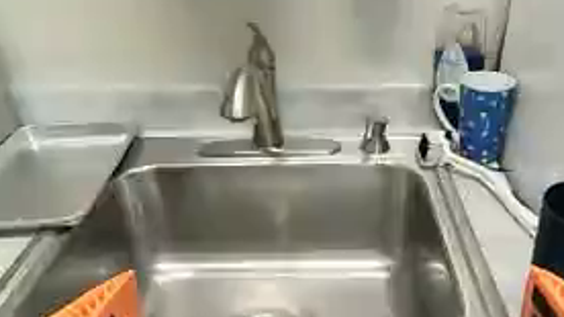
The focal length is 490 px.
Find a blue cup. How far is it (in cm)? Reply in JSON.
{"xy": [487, 93], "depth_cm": 74.0}
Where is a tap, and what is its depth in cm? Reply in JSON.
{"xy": [252, 86], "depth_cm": 64.4}
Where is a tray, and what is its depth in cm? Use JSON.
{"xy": [43, 178], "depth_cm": 79.0}
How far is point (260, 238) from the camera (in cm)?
89.7
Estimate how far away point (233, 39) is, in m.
0.879
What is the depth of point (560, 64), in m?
0.626
